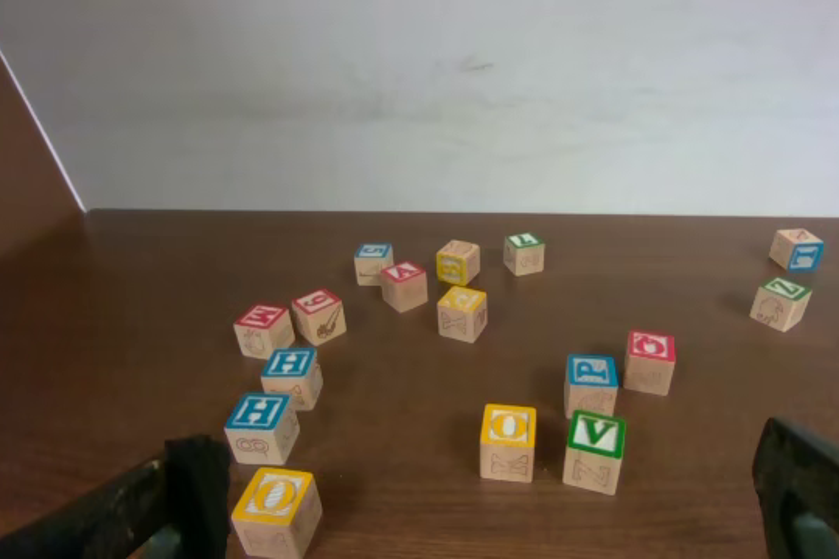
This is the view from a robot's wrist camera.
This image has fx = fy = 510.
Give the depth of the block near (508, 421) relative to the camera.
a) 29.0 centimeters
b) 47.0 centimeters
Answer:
a
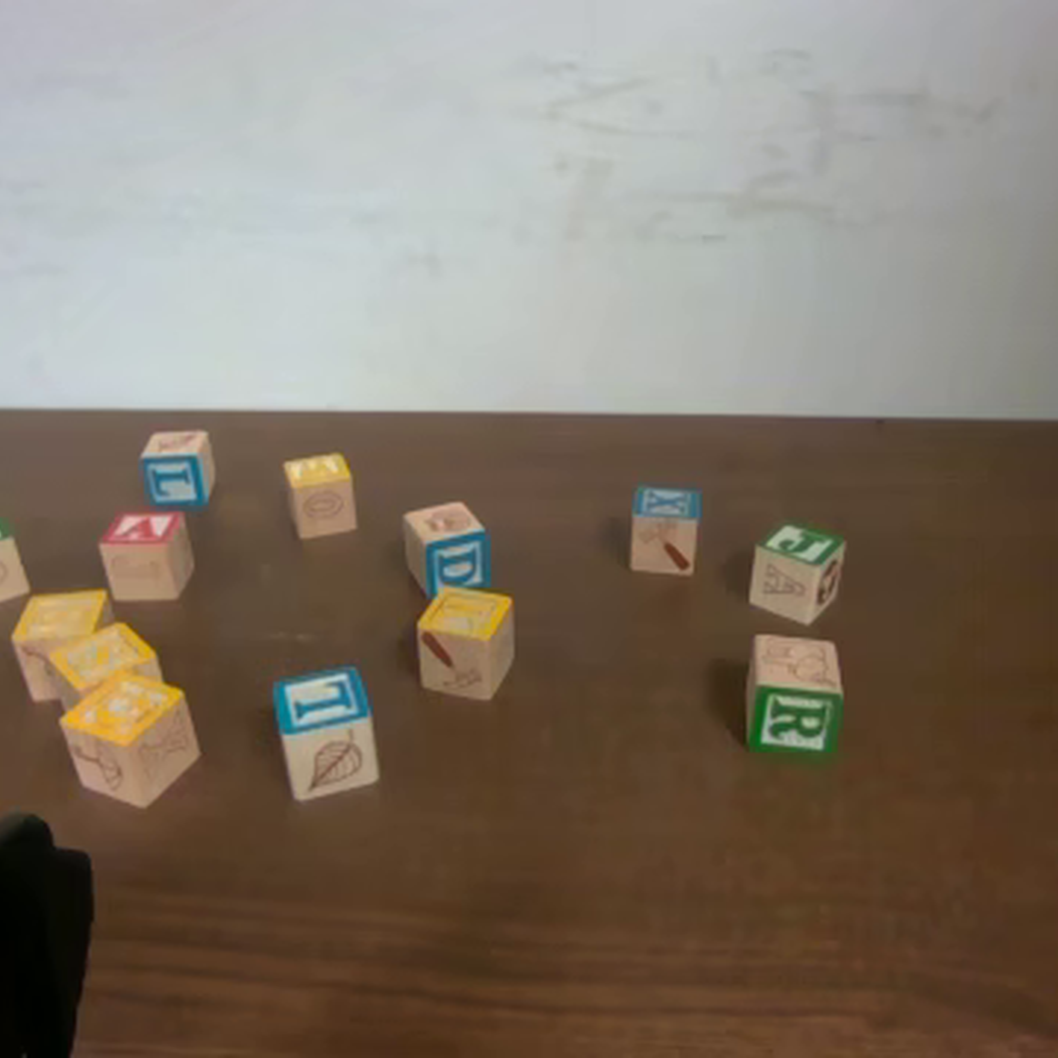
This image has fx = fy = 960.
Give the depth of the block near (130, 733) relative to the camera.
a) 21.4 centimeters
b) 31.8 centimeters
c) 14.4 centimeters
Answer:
b
